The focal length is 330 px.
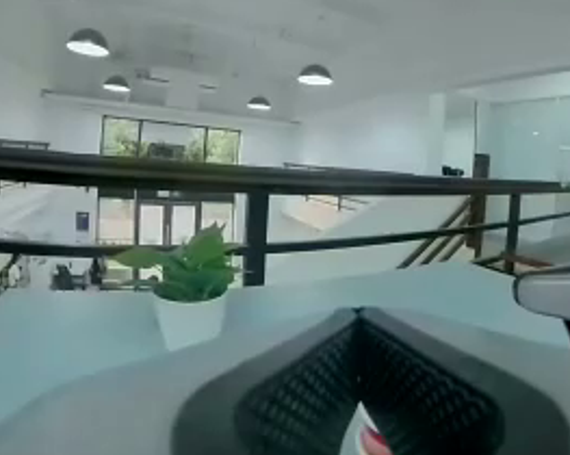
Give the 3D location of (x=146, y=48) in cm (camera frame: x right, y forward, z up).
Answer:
(-274.1, 546.2, 319.3)

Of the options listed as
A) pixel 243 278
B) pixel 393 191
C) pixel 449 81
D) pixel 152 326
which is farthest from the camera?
pixel 449 81

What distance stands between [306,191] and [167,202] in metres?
7.23

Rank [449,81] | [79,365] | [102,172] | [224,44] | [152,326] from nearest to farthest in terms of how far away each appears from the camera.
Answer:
[79,365], [152,326], [102,172], [449,81], [224,44]

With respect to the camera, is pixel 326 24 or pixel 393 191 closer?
pixel 393 191

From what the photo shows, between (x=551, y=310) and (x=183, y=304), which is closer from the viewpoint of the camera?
(x=551, y=310)

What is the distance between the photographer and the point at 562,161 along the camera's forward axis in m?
3.84

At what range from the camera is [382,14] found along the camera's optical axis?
171.84 inches

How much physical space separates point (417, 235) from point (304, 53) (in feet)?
18.36

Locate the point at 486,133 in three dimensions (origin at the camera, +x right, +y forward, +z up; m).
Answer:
(3.469, 4.775, 1.535)

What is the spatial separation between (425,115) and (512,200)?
3084 mm

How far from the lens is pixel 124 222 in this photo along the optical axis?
7.36 meters

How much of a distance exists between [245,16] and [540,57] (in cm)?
449.6

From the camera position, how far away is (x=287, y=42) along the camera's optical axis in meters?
5.32

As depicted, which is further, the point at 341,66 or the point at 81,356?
the point at 341,66

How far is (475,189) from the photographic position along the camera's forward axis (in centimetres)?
131.0

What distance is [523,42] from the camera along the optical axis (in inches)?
103.02

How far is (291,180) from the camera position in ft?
3.11

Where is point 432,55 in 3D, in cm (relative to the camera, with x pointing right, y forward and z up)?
(202.3, 379.8, 237.6)

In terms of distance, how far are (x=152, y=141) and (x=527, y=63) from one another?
6.18 metres

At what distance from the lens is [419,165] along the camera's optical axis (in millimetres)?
4383

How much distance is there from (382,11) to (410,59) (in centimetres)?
101.3

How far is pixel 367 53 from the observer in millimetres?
4949
